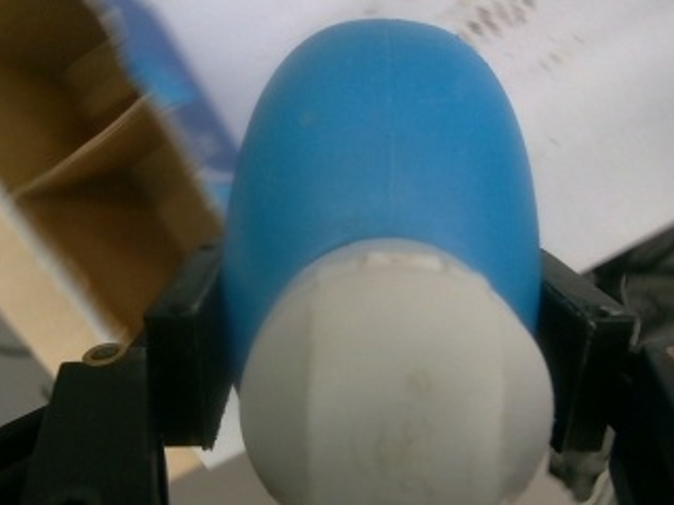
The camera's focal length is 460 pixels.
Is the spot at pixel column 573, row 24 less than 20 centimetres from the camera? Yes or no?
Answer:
No.
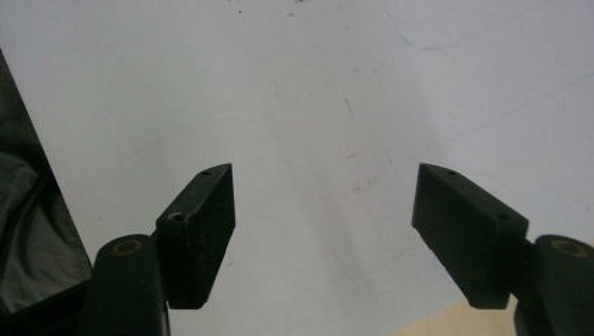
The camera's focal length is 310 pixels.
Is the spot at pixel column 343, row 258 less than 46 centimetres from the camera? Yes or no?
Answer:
Yes.
